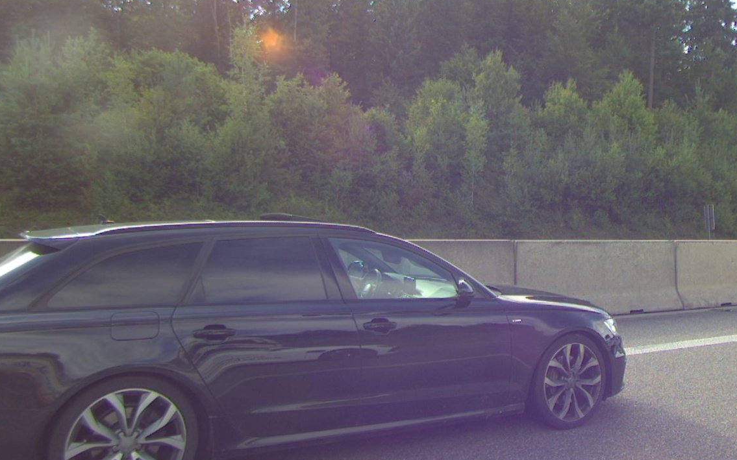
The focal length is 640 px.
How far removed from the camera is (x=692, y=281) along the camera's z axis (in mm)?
10948

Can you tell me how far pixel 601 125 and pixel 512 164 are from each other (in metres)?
10.9

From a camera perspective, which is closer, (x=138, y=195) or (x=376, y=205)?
(x=138, y=195)

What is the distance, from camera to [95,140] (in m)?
29.1

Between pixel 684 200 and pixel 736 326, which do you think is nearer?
pixel 736 326

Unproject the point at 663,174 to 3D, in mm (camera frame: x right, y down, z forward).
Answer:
(19616, -3569, 40437)

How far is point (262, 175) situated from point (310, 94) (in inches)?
190

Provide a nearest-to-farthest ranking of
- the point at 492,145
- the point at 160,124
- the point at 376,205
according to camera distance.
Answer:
the point at 160,124, the point at 376,205, the point at 492,145

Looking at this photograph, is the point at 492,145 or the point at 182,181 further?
the point at 492,145

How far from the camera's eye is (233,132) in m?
29.4

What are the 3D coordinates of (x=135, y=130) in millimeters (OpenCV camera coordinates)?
(-9979, -4196, 29158)

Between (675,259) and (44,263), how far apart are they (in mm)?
10212

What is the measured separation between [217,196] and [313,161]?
5061 mm

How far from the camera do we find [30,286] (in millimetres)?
3603

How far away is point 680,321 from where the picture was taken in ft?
28.9

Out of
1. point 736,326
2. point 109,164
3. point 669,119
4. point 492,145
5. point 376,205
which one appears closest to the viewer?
point 736,326

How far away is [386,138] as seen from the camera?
33.7 meters

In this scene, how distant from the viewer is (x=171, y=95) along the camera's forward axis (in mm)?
31230

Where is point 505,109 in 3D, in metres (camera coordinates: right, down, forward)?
(9.03, -7.60, 41.10)

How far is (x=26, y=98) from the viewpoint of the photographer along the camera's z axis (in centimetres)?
2808

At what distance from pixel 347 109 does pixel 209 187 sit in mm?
8572

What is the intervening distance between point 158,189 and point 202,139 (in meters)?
2.85

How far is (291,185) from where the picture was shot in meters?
32.2
